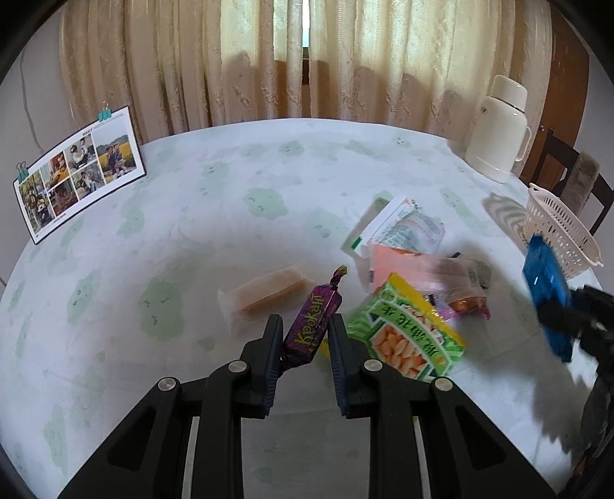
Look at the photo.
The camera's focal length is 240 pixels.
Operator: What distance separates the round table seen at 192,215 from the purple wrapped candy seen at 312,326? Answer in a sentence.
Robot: The Euclidean distance from the round table seen at 192,215 to the purple wrapped candy seen at 312,326 measures 0.210 meters.
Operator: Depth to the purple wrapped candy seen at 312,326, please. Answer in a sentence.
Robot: Relative to the camera, the purple wrapped candy seen at 312,326 sits at a depth of 0.123 meters.
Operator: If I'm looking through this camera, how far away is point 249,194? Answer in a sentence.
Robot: Measured from the camera, point 249,194 is 0.281 meters away.
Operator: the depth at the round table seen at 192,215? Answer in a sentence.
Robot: The round table seen at 192,215 is at a depth of 0.253 meters.
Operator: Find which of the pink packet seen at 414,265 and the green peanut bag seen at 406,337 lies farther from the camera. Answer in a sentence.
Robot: Of the pink packet seen at 414,265 and the green peanut bag seen at 406,337, the one sitting further away is the pink packet.
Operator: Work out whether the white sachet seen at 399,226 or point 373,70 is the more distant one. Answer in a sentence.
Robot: Between the white sachet seen at 399,226 and point 373,70, the more distant from the lens is point 373,70.
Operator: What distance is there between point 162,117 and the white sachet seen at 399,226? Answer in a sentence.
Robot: Measured in 3D, the distance from point 162,117 to the white sachet seen at 399,226 is 0.929 meters.
